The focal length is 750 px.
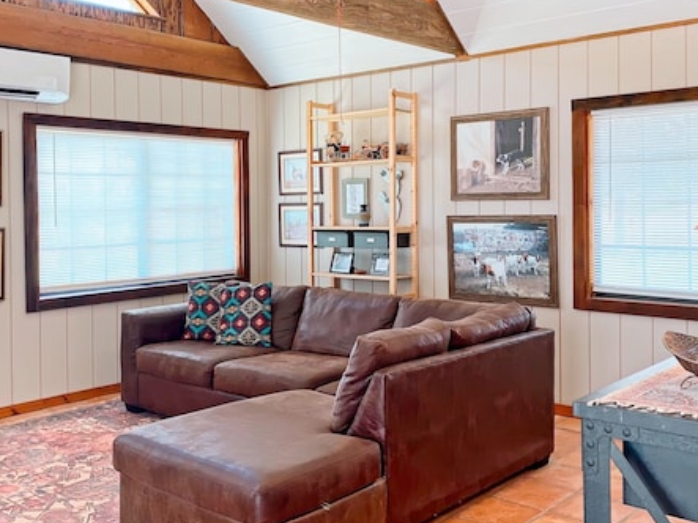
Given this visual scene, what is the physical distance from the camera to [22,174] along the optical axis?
5.02 metres

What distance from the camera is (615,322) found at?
15.4 ft

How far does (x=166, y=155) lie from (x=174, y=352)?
1.84 meters

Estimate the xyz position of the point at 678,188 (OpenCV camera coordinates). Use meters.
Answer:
(1.97, -0.44, 4.44)

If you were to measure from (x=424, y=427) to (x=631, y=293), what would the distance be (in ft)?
7.13

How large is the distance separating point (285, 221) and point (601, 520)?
482 centimetres

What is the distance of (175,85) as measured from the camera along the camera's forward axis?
5.87 m

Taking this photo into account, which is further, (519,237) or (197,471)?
(519,237)

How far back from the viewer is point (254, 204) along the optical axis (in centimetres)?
665

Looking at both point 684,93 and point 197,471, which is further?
point 684,93

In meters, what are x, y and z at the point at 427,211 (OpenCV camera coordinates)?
(0.59, -0.37, 5.58)

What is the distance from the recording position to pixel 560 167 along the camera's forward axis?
487 centimetres

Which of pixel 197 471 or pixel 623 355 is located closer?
pixel 197 471

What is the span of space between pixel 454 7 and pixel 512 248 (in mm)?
1673

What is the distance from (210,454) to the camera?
9.18 ft

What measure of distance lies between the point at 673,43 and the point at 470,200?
167 cm

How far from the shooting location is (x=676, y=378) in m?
2.23

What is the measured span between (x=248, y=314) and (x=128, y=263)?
1232mm

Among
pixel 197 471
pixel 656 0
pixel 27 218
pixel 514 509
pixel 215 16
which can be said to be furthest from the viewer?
pixel 215 16

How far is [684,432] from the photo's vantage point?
1.86 meters

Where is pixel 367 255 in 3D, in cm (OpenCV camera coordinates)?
(15, -4, 574)

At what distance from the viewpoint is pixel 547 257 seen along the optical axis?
493 centimetres

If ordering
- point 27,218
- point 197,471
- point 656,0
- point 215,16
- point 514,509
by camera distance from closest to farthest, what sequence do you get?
point 197,471
point 514,509
point 656,0
point 27,218
point 215,16
